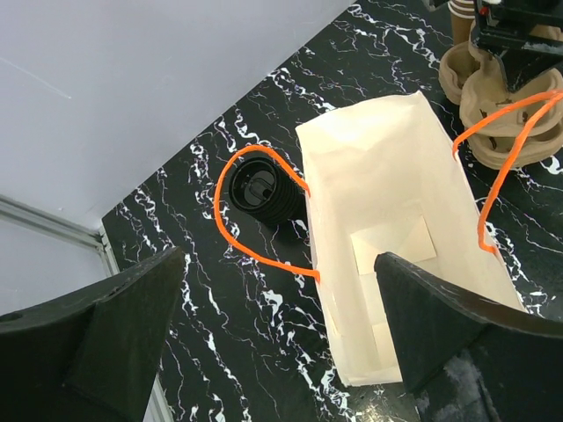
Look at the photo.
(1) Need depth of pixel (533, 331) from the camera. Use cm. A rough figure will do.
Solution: 6 centimetres from the camera.
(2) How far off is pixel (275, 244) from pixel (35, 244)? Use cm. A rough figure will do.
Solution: Best guess: 45 centimetres.
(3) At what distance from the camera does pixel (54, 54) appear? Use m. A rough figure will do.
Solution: 0.51 metres, roughly.
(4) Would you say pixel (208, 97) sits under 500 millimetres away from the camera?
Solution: no
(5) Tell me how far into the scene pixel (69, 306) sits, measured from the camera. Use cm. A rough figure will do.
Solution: Around 8 centimetres.
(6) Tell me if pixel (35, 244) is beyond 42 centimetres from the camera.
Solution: yes
